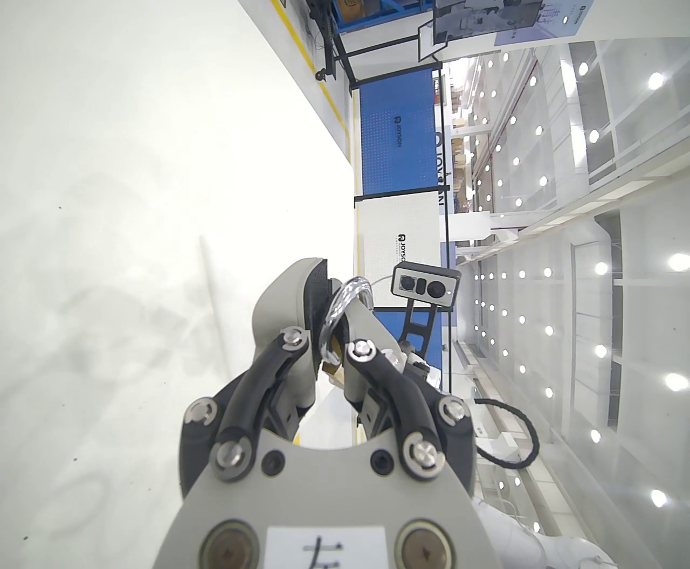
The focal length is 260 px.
From the lens, the surface at (517, 145) is about 5.14 metres away.
For the surface at (356, 23) versus the surface at (546, 81), the deeper object is the surface at (546, 81).
The surface at (447, 230) is at a depth of 2.97 metres.
The camera is separated from the surface at (601, 226) by 3.76 metres.
Measured from the camera, the closer of the surface at (487, 278) and the surface at (277, 228) is the surface at (277, 228).
